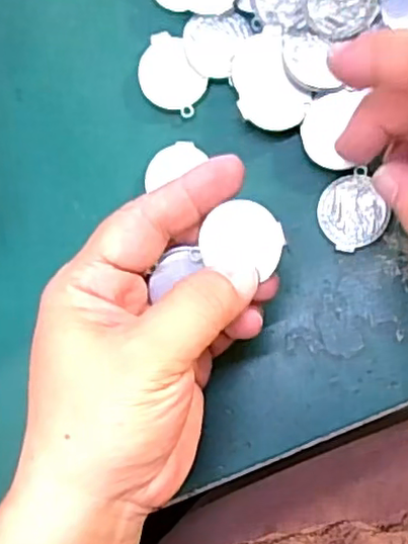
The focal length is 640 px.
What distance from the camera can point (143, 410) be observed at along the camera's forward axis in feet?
0.644

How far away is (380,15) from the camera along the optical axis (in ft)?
0.915

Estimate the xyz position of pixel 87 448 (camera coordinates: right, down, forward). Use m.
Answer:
(-0.036, 0.055, 0.196)

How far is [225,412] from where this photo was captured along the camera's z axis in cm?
26.9

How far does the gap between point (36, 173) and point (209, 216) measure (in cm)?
10.7

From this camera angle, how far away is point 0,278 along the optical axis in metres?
0.297

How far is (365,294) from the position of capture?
10.59 inches

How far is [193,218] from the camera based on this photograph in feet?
0.773

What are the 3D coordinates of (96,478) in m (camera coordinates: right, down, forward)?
(-0.034, 0.066, 0.198)

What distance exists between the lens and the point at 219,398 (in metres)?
0.270

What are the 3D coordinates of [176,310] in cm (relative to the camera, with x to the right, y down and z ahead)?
(-0.8, 1.3, 20.5)

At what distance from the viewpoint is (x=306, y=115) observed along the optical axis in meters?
0.279

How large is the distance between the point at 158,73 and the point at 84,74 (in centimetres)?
3.6

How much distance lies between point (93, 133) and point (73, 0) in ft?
0.197

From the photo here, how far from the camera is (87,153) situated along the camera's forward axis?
1.000 feet

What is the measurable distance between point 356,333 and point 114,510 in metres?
0.124

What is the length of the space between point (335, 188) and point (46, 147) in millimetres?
130
